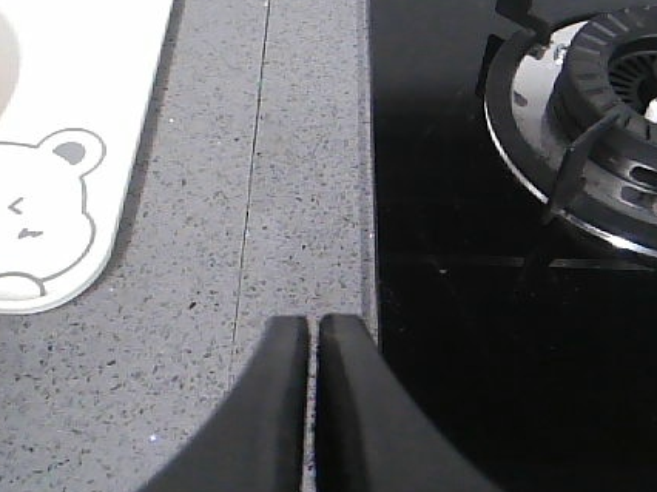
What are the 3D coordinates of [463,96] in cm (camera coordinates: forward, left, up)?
(40.1, -7.1, 7.9)

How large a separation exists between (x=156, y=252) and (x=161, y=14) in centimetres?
17.7

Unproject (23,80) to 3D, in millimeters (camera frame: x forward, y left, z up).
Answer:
(409, 166, 90)

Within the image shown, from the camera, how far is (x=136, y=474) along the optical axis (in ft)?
0.944

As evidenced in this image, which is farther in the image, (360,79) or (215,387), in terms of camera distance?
(360,79)

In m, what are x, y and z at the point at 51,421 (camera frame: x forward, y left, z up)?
(0.299, 0.106, -0.067)

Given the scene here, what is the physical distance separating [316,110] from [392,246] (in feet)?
0.322

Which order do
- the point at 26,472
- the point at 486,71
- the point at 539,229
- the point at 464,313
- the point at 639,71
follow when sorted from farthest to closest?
the point at 486,71 > the point at 639,71 > the point at 539,229 > the point at 464,313 > the point at 26,472

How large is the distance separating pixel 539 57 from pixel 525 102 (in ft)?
0.122

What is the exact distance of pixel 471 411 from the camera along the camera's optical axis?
29.8 centimetres

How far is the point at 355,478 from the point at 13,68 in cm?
39.9

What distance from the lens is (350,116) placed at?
39.9 cm

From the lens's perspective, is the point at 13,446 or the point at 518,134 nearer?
the point at 13,446

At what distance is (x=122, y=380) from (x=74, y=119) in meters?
0.154

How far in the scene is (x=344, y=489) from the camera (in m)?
0.081

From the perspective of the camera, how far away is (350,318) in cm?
11.6

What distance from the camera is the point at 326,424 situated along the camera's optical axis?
3.95 inches

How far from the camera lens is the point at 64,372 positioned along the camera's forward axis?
12.25 inches

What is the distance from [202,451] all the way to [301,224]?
278mm

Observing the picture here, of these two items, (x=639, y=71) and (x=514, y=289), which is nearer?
(x=514, y=289)

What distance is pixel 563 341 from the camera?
315 millimetres

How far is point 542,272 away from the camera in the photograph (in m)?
0.335

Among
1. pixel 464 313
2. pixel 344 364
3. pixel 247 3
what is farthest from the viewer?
pixel 247 3
